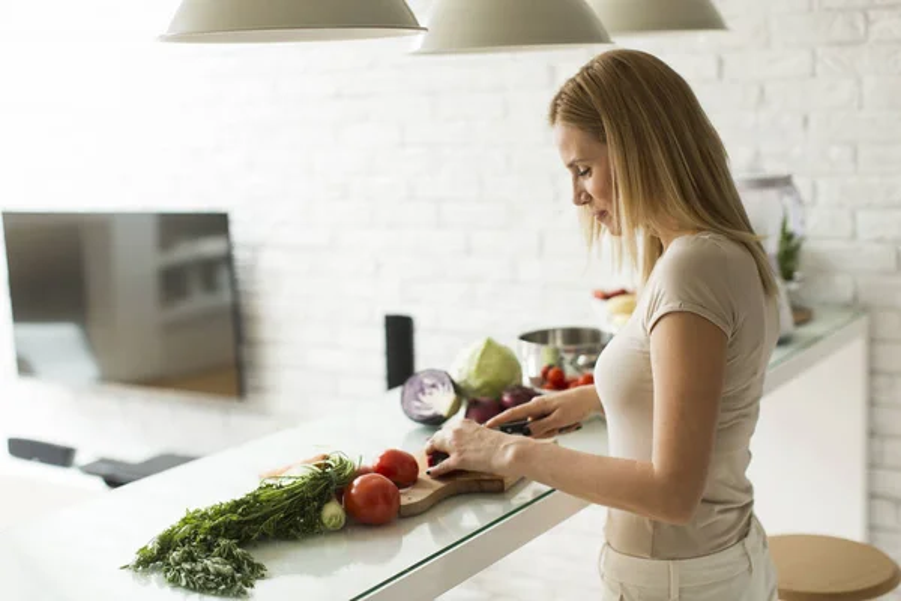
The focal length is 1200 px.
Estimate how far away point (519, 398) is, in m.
2.221
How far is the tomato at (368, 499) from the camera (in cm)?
173.4
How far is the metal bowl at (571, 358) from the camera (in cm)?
244.3
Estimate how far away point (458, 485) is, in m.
1.870
